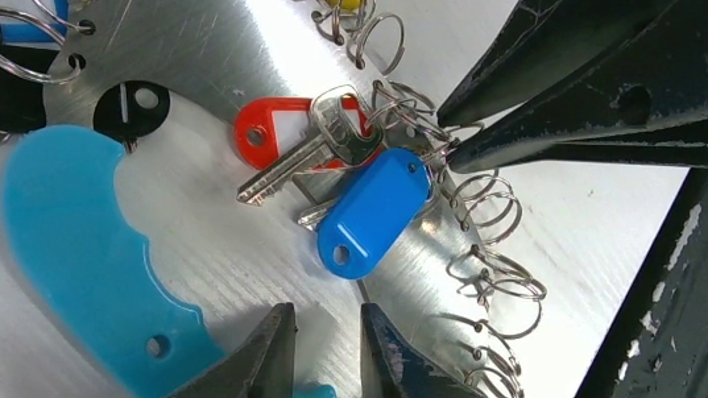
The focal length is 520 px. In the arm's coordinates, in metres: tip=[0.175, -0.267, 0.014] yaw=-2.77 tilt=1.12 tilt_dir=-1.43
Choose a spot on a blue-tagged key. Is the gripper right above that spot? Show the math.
Blue-tagged key: at (386, 195)
Going straight down, the gripper lands at: (312, 315)
Error right in the picture ≈ 0.019 m
Error up in the picture ≈ 0.037 m
Picture right, in the arm's axes = (cos(yaw), sin(yaw)) = (cos(-2.77), sin(-2.77)) = (-0.932, -0.363)
Picture up, in the arm's axes = (-sin(yaw), cos(yaw)) = (0.363, -0.932)
Move = error right · picture right + error up · picture up = 0.019 · (-0.932, -0.363) + 0.037 · (0.363, -0.932) = (-0.004, -0.041) m
Target = tip + move = (0.175, -0.267) + (-0.004, -0.041) = (0.171, -0.308) m
Distance to move = √((-0.004)² + (-0.041)²) = 0.041 m
Lined up (within 0.02 m)? 0.041 ≥ 0.02, so no
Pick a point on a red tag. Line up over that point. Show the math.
Red tag: at (255, 133)
Going straight down, the gripper lands at: (312, 315)
Error right in the picture ≈ -0.023 m
Error up in the picture ≈ 0.052 m
Picture right, in the arm's axes = (cos(yaw), sin(yaw)) = (cos(-2.77), sin(-2.77)) = (-0.932, -0.363)
Picture up, in the arm's axes = (-sin(yaw), cos(yaw)) = (0.363, -0.932)
Move = error right · picture right + error up · picture up = -0.023 · (-0.932, -0.363) + 0.052 · (0.363, -0.932) = (0.040, -0.040) m
Target = tip + move = (0.175, -0.267) + (0.040, -0.040) = (0.215, -0.307) m
Distance to move = √(0.040² + (-0.040)²) = 0.057 m
Lined up before moving (within 0.02 m)? 0.057 ≥ 0.02, so no
